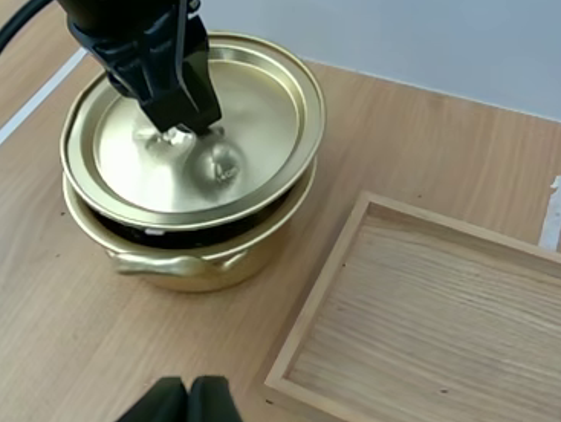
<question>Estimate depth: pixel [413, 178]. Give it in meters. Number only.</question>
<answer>0.459</answer>
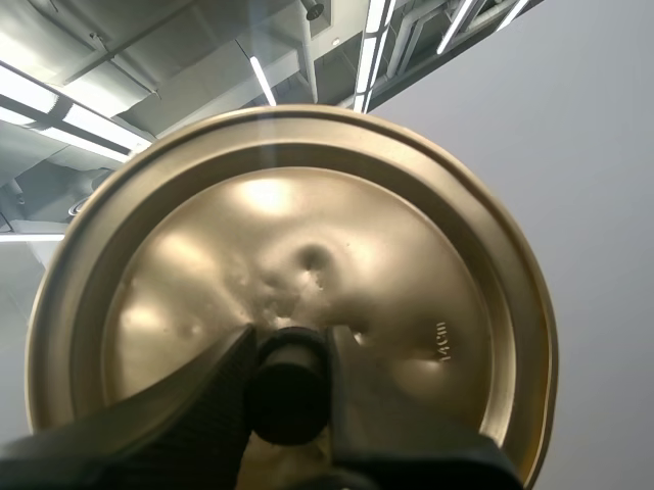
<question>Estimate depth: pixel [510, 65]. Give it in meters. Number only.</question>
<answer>0.497</answer>
